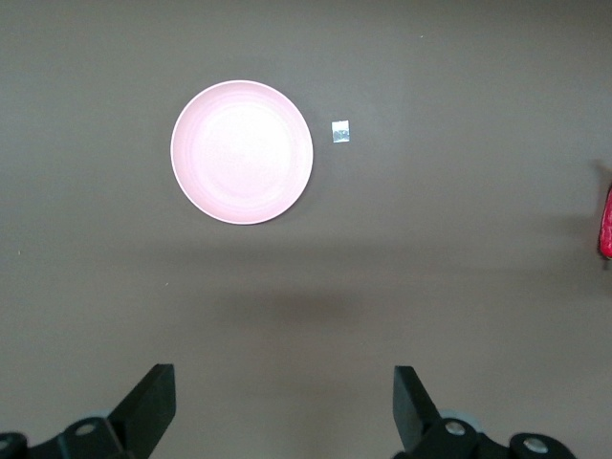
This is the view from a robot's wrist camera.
(1) Horizontally in the photo, is the path from the pink plate at pixel column 241, row 147 to the small label at pixel column 340, row 133 to the right or to the left?
A: right
B: left
Solution: A
(2) Is the pink plate at pixel column 241, row 147 more than 40 cm in width?
A: No
B: Yes
Solution: A
